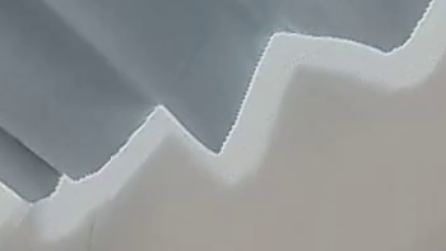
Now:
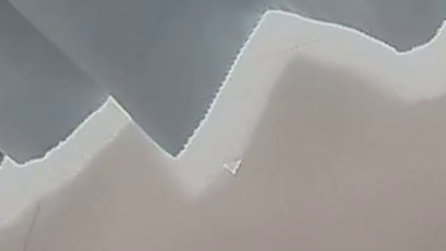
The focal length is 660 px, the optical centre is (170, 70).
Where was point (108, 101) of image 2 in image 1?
[156, 115]
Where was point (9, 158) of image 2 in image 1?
[66, 176]
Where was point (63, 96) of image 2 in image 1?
[113, 118]
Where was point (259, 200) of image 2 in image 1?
[287, 178]
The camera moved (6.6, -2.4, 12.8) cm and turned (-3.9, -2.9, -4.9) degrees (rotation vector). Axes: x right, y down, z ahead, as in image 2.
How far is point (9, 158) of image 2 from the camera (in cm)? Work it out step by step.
Same point in image 1: (66, 176)
Lens distortion: small
Without the rotation = (66, 176) rotated by (3.9, 2.9, 4.9) degrees = (94, 122)
Parallax in x = 94 - 9 = 85 px
Pixels from centre = 94 - 170 = -76 px
Depth = (focal length · move right - pixels from centre · move ahead) / parallax = (660 · 6.6 - (-76) · 12.8) / 85 = (4356 - (-972.8)) / 85 = 5328.8 / 85 = 62.7 cm
